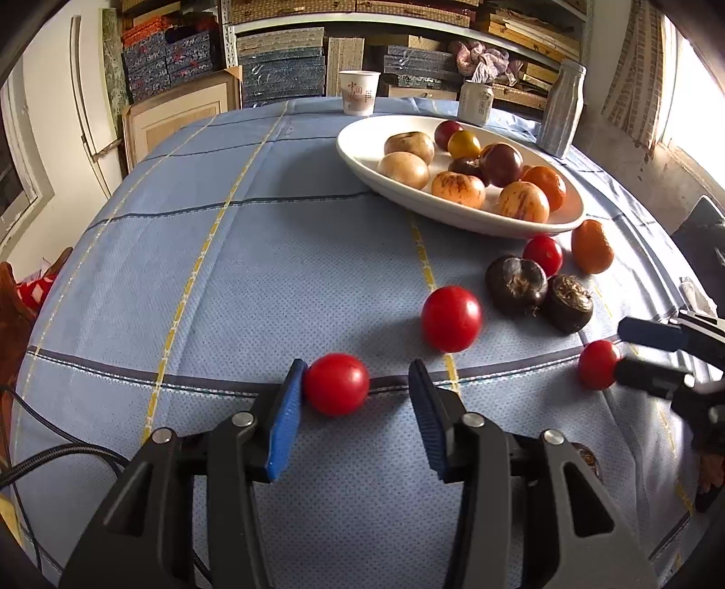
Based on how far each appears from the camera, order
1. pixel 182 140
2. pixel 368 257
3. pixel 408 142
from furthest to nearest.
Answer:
pixel 182 140, pixel 408 142, pixel 368 257

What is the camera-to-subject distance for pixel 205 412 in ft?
0.372

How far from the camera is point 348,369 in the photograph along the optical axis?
0.110 meters

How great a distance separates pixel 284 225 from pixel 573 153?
0.622m

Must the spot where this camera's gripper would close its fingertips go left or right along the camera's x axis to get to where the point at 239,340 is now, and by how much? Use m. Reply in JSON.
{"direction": "left", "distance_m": 0.064}

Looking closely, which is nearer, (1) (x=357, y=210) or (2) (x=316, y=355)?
(2) (x=316, y=355)

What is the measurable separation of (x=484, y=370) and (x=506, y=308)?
0.042 m

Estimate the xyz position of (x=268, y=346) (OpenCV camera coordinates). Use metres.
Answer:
(-0.047, 0.025, 0.139)

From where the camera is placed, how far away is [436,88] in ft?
3.364

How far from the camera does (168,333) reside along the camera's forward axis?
13.9cm

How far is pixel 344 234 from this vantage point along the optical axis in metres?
0.195

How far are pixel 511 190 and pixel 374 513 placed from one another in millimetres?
223

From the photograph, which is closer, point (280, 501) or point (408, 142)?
point (280, 501)

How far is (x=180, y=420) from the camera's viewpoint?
109 millimetres

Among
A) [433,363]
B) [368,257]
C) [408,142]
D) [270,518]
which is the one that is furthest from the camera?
[408,142]

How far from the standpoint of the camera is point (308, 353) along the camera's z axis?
13.7 cm

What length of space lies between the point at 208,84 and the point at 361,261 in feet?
4.231

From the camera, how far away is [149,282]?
162 mm

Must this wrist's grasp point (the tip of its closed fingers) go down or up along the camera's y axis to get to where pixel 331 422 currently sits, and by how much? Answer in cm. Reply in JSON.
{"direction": "down", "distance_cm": 2.0}

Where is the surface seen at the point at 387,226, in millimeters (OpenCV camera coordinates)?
(22, -54, 203)

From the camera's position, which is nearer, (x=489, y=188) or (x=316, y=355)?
(x=316, y=355)

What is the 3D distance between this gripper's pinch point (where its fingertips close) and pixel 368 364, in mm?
7

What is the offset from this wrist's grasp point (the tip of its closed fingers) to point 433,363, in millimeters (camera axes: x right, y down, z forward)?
(39, -2, 5)

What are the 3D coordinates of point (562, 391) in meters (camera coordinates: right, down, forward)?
(0.116, 0.053, 0.121)

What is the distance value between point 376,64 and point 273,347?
1.424 m

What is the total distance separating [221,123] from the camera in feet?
1.330

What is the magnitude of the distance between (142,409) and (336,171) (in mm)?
261
